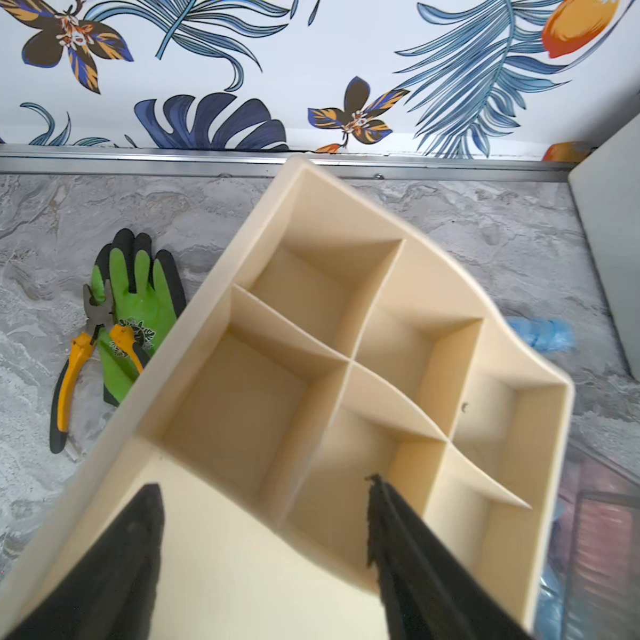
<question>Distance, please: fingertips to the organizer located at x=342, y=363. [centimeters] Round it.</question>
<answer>5 centimeters</answer>
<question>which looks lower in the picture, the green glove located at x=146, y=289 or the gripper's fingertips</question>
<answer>The gripper's fingertips</answer>
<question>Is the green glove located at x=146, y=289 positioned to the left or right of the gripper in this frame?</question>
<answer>Left</answer>
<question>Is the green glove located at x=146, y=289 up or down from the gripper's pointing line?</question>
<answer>Down</answer>
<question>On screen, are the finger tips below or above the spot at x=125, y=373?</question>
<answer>Below</answer>
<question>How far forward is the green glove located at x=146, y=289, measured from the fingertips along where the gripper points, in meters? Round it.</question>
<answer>0.29 meters</answer>
